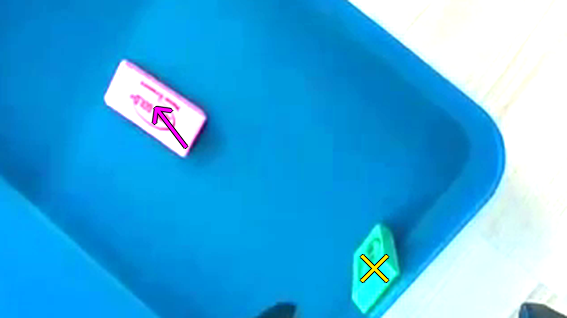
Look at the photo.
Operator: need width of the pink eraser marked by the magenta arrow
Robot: 2.1 centimetres
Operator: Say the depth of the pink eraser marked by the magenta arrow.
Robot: 25.6 centimetres
